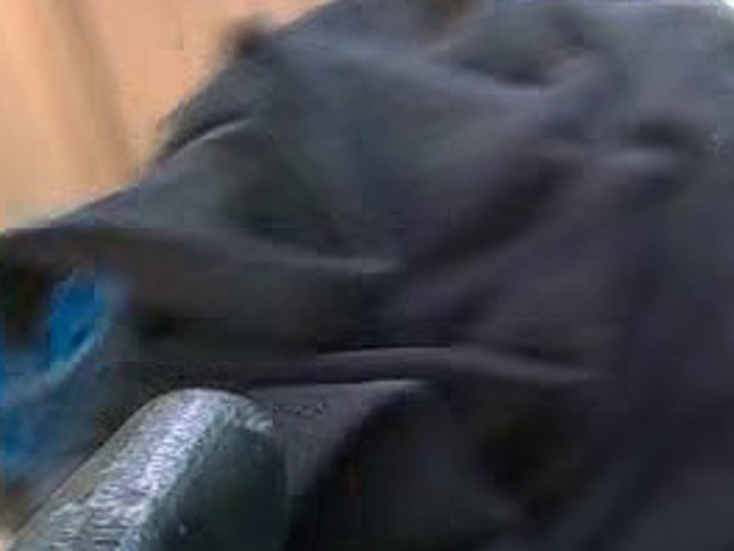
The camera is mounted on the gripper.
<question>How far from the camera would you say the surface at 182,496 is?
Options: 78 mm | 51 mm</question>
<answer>78 mm</answer>
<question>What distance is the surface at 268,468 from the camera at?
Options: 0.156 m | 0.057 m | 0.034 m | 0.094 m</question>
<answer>0.094 m</answer>
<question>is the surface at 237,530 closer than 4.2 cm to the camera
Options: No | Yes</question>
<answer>No</answer>
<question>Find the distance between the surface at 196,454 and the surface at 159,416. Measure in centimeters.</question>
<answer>1.0 cm</answer>
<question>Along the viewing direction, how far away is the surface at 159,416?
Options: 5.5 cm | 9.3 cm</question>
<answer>9.3 cm</answer>
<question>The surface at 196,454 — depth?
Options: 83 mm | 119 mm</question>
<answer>83 mm</answer>
